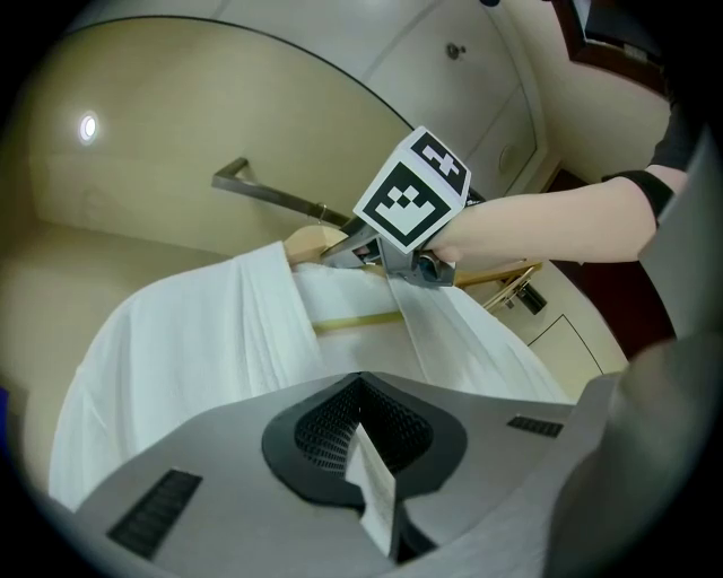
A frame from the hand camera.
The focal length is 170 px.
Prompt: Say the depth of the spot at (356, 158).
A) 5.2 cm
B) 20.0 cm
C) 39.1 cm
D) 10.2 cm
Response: C)

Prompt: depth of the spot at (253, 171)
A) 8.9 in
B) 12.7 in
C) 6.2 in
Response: B)

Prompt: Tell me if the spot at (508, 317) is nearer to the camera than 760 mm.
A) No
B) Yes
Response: B)

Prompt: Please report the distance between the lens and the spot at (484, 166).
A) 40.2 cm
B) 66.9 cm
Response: B)

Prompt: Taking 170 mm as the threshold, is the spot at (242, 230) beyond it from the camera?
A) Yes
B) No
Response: A)

